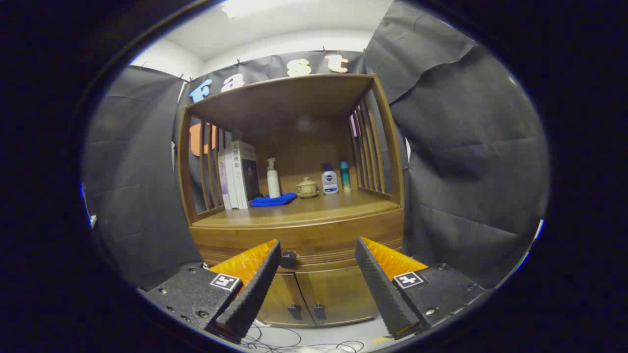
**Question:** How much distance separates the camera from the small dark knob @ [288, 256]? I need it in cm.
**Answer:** 29.4

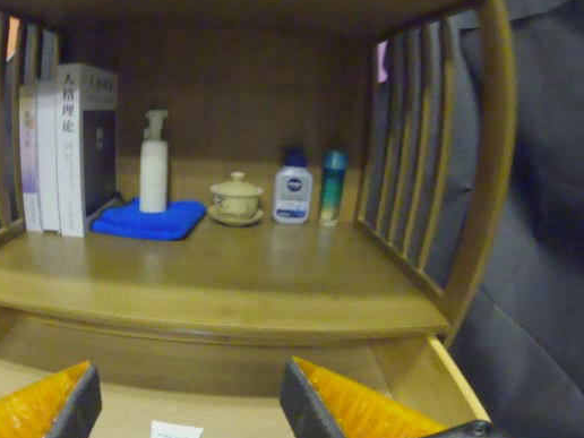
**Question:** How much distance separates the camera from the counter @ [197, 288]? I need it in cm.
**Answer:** 35.9

